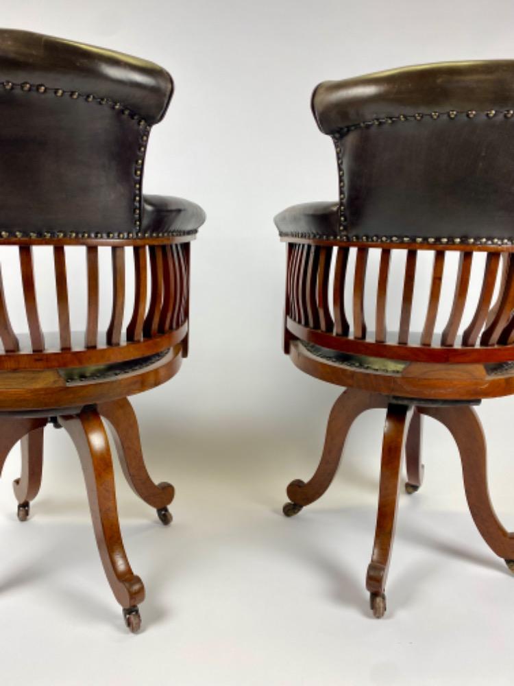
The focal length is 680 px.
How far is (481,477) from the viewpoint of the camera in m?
1.75

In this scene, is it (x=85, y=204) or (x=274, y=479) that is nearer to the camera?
(x=85, y=204)

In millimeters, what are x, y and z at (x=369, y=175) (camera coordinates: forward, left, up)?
(1436, -236, 350)

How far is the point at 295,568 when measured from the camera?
178 centimetres

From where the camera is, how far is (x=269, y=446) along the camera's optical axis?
8.46ft

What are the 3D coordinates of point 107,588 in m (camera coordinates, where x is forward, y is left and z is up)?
(1.67, 0.37, -0.60)

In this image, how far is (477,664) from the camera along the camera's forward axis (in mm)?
1410

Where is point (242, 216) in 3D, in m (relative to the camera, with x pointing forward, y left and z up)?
(2.66, 0.05, 0.49)

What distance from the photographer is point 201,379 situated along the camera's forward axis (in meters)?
2.72

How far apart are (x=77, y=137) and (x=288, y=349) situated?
2.96ft

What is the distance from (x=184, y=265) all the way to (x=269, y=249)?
1.04 m

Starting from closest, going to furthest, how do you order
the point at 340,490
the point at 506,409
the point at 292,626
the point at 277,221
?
the point at 292,626
the point at 277,221
the point at 340,490
the point at 506,409

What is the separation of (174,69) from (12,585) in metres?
1.89

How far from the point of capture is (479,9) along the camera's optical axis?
2586 mm

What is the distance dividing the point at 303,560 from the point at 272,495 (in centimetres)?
44

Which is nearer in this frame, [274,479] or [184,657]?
[184,657]

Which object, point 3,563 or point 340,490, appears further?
point 340,490

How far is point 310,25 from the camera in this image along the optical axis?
260 centimetres

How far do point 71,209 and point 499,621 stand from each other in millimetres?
1294

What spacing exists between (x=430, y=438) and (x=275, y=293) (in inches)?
32.9

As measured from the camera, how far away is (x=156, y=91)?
131 centimetres

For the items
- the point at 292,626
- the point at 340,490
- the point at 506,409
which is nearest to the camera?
the point at 292,626

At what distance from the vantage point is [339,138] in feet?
4.90
